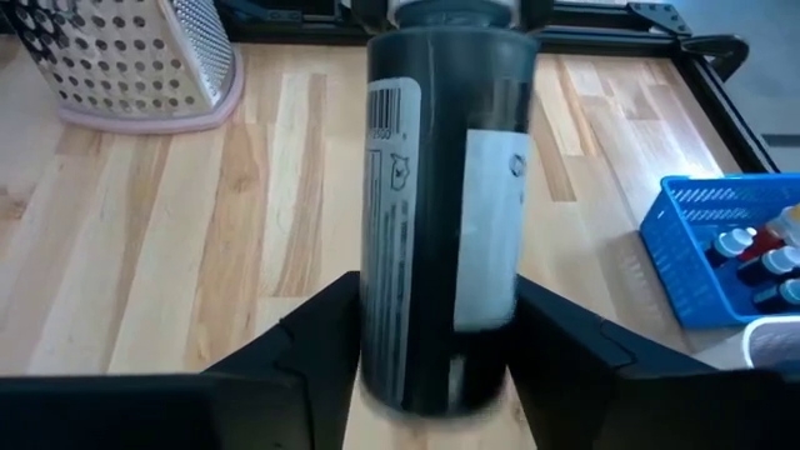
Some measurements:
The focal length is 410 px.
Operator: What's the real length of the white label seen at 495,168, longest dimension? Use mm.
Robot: 38 millimetres
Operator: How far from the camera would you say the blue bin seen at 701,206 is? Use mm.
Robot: 328 millimetres
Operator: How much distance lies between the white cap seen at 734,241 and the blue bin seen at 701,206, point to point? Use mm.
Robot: 38 millimetres
